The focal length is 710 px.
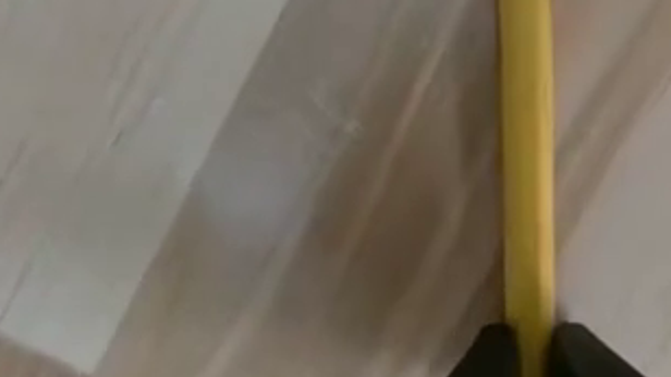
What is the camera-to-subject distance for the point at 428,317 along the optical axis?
4.16 inches

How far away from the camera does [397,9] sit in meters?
0.099

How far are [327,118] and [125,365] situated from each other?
0.156 feet

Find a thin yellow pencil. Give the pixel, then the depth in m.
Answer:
[526,79], 0.096 m

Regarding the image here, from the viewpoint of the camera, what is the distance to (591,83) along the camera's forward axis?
98mm

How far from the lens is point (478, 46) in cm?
9.9

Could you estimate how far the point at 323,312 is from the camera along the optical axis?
0.350 ft

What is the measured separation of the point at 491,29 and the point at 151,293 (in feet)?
0.203

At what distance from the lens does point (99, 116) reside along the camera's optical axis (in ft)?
0.342

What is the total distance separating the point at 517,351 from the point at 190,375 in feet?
0.163

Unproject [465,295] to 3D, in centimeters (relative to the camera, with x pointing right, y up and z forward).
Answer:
(2.0, -1.6, 10.5)

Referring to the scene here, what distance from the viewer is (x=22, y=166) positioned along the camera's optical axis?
106 millimetres

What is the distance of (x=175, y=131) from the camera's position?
0.341 ft

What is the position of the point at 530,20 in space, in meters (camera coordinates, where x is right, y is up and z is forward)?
(0.027, 0.023, 0.095)

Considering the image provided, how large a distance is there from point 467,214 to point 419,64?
23mm
